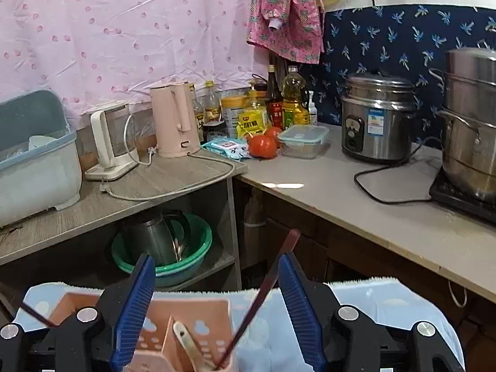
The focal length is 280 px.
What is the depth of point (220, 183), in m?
0.856
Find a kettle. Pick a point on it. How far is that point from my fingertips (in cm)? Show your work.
Where the fingertips would meet: at (219, 268), depth ~ 12.9 cm
Kettle: at (173, 113), depth ~ 85.7 cm
Ahead = object depth - fingertip depth = 85.7 - 12.9 = 72.8 cm
Right of the fingertips ~ -13.9 cm
Down from the fingertips ~ -28.5 cm
Total distance = sqrt(ahead**2 + right**2 + down**2) = sqrt(72.8**2 + (-13.9)**2 + (-28.5)**2) = 79.4 cm
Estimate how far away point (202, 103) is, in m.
1.079
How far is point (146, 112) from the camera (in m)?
0.971
